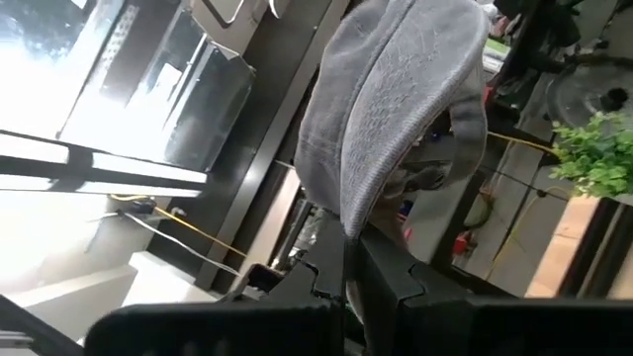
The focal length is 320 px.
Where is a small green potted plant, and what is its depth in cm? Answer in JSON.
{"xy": [594, 146], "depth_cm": 44.4}
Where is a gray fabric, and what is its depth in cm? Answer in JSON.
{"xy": [401, 73], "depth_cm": 10.1}
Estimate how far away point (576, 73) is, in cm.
173.5
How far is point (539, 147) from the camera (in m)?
2.26
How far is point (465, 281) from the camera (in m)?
0.98
